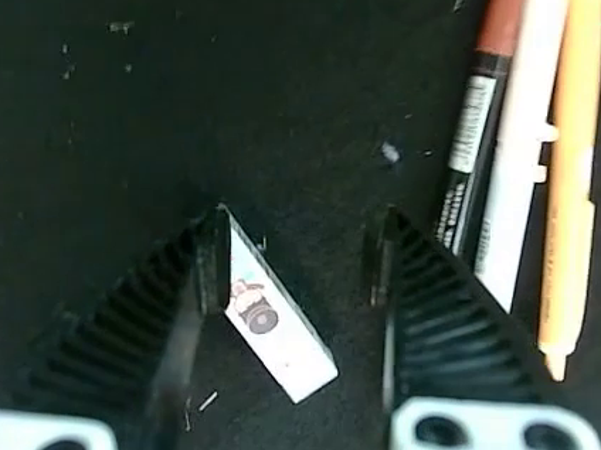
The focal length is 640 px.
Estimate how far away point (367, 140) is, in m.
0.201
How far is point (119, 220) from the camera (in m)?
0.193
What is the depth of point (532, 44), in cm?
19.1
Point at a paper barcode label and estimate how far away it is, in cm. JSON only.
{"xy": [479, 92], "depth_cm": 19.5}
